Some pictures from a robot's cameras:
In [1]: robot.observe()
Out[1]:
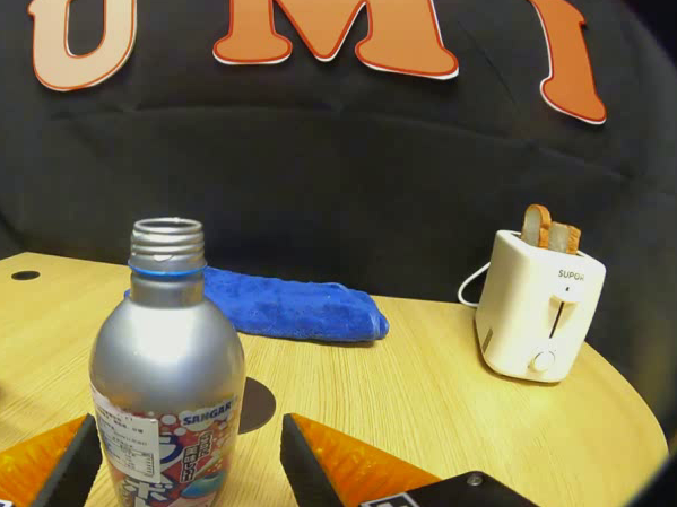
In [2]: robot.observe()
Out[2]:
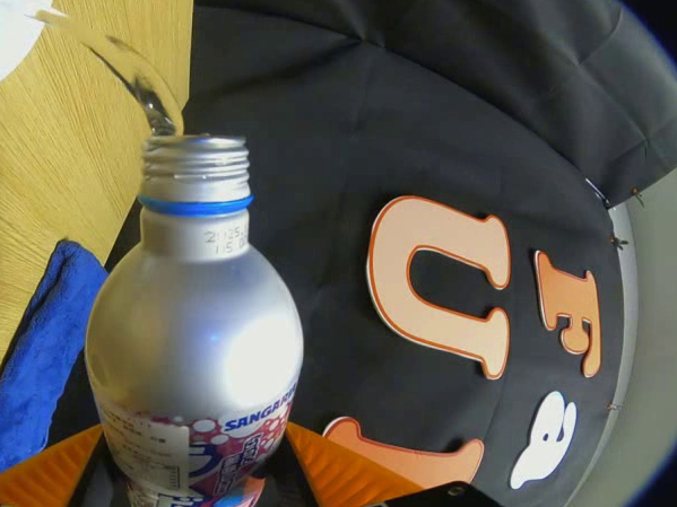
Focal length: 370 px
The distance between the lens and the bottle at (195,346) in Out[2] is 0.070 meters.
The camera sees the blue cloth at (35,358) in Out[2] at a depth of 0.184 meters.
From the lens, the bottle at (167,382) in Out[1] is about 0.096 meters away.
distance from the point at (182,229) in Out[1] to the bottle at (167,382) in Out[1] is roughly 0.055 meters
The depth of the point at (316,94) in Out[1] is 0.454 meters.
